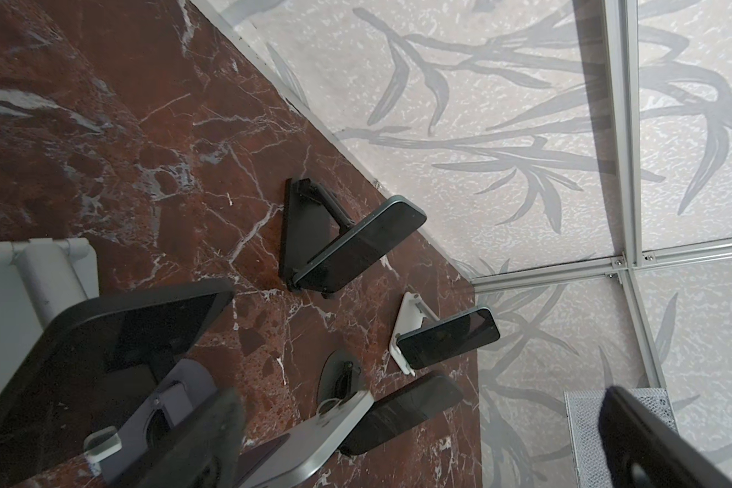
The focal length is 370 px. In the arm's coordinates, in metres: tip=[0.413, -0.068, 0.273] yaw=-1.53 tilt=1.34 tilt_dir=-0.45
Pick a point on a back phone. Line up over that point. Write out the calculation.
Back phone: pixel (384, 229)
Where the gripper would land: (39, 431)
Error right in the picture ≈ 0.192 m
Error up in the picture ≈ 0.171 m
Picture right, in the arm's axes = (cos(yaw), sin(yaw)) = (cos(-1.53), sin(-1.53)) = (0.041, -0.999)
Picture up, in the arm's axes = (-sin(yaw), cos(yaw)) = (0.999, 0.041)
Move = error right × picture right + error up × picture up = 0.192 × (0.041, -0.999) + 0.171 × (0.999, 0.041) = (0.179, -0.185) m
Target = tip + move = (0.413, -0.068) + (0.179, -0.185) = (0.592, -0.253) m
Length of the move = √(0.179² + (-0.185)²) = 0.257 m
Lined up before moving (within 0.02 m)? 0.257 ≥ 0.02, so no
